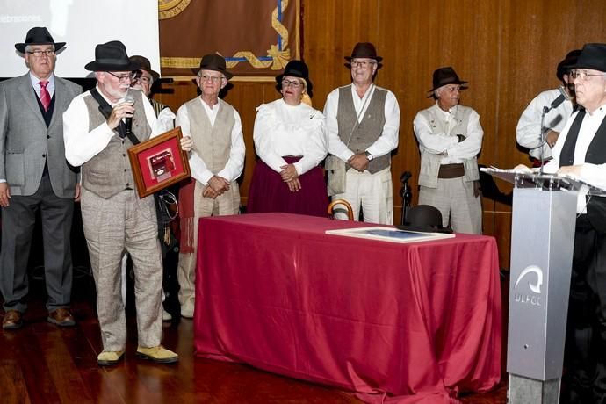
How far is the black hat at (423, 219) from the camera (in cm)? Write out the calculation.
Edge pixels: (405, 218), (442, 218)
True size across the line of sight ~ 17.7 cm
Apparent size = 442 - 405 = 37 px
Focal length ~ 840 px
Distance = focal length * true size / apparent size = 840 * 17.7 / 37 = 401.8 cm
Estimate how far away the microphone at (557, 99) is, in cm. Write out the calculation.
Edge pixels: (542, 111), (567, 92)
True size across the line of sight ~ 12.1 cm
Apparent size = sqrt((567 - 542)**2 + (111 - 92)**2) = 31 px
Distance = focal length * true size / apparent size = 840 * 12.1 / 31 = 327.9 cm
